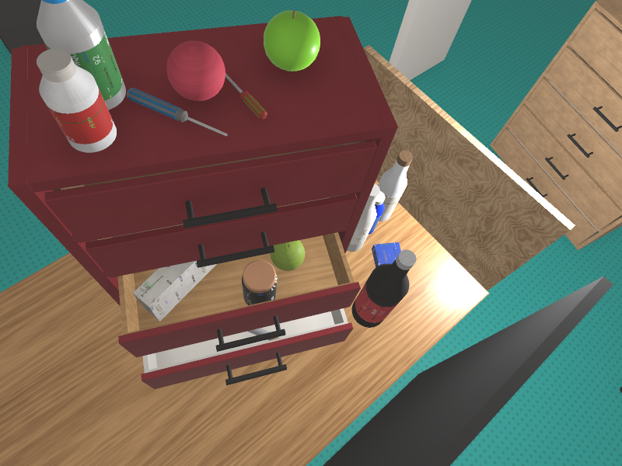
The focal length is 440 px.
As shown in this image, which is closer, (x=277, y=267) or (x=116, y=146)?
(x=116, y=146)

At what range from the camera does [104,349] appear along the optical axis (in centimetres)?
90.4

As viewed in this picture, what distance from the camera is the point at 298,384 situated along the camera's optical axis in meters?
0.911

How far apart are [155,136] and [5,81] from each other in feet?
7.068

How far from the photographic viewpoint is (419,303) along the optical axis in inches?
40.13

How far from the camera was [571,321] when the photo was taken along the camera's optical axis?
73.4 centimetres

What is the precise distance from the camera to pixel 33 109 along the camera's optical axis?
1.680 feet

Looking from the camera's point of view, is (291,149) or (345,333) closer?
(291,149)

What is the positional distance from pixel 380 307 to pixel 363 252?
23.3 centimetres

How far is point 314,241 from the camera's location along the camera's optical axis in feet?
2.946

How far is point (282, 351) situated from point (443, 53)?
7.013ft

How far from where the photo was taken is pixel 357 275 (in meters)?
1.035

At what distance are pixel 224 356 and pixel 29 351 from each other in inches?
16.52

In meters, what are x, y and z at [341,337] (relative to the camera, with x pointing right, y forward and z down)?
(0.062, 0.898, 0.212)

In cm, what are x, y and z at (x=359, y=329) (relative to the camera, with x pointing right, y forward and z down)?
(10.7, 97.7, 21.4)

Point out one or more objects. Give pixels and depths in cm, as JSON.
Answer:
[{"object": "screwdriver", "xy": [163, 107], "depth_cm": 51.5}, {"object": "bottle", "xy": [394, 183], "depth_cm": 97.0}]

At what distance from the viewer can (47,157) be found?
486mm

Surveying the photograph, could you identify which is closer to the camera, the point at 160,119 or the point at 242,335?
the point at 160,119
